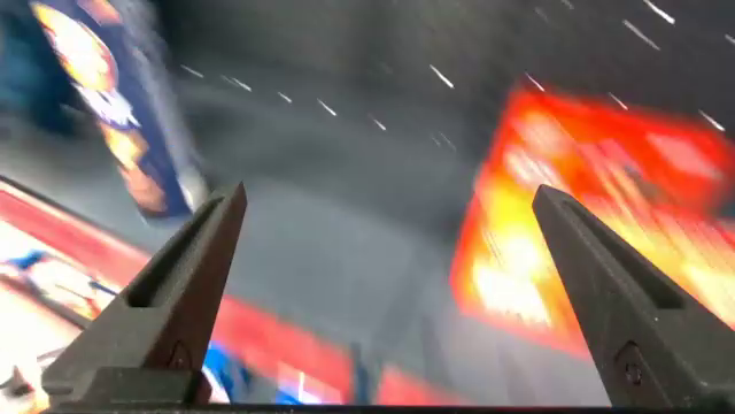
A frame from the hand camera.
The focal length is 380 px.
Now find how far the surface at <689, 377> is from the surface at <634, 351>.
Answer:
0.013 metres
camera to the surface at <204, 283> longer than camera to the surface at <665, 345>?
A: Yes
B: No
Answer:
A
By how much does the camera's distance to the surface at <294, 267> exceed its distance to the surface at <570, 268>?
A: 0.226 metres
B: 0.110 metres
C: 0.054 metres
D: 0.462 metres
Answer:
A
How far is the surface at <665, 345> located from the surface at <277, 192>?
A: 0.360 metres
B: 0.648 metres
Answer:
A
Out of the surface at <634, 351> and the surface at <277, 192>, which is closer in?
A: the surface at <634, 351>
B: the surface at <277, 192>
Answer:
A
Estimate, in the real 3D scene, the distance from the surface at <204, 283> to the surface at <570, 268>.
A: 0.094 metres
B: 0.150 metres
Answer:
A
From the camera, how far is the surface at <689, 377>?
A: 0.037 metres
B: 0.061 metres
Answer:
B
